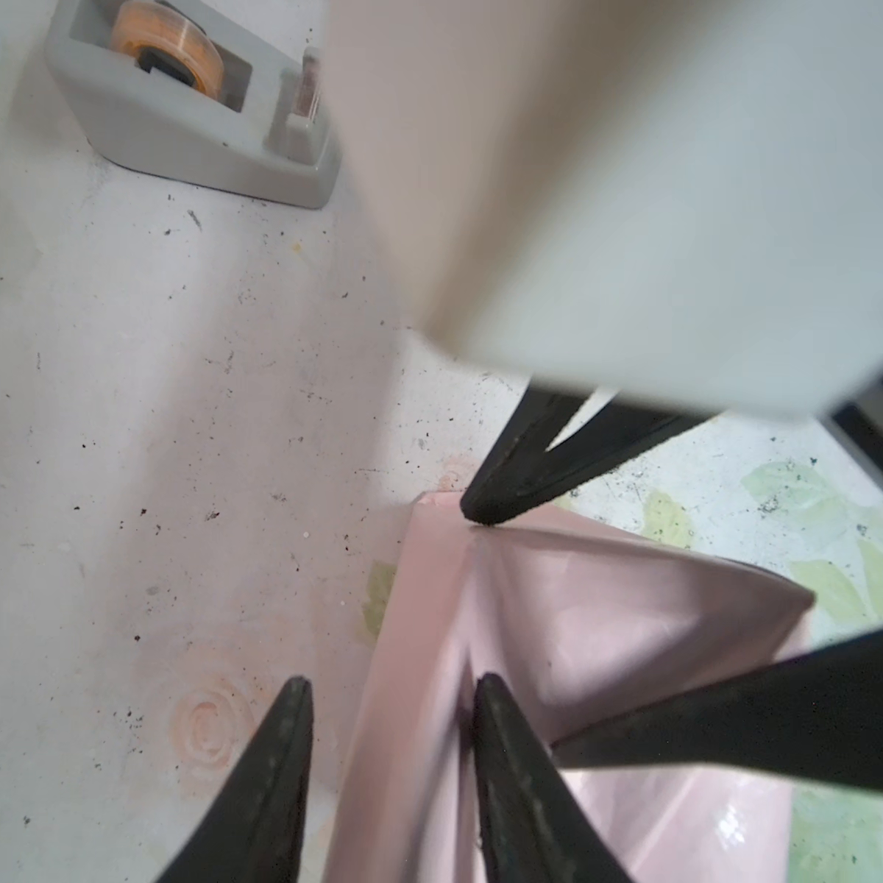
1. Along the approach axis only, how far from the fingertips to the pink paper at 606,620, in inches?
~0.6 in
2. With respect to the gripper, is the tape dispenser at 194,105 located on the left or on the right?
left
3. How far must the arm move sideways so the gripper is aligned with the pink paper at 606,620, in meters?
0.046 m to the right
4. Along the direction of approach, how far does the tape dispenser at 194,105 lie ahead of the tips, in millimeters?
~181 mm
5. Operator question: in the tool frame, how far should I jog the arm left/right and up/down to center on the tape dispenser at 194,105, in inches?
3.2 in to the left, 4.2 in up
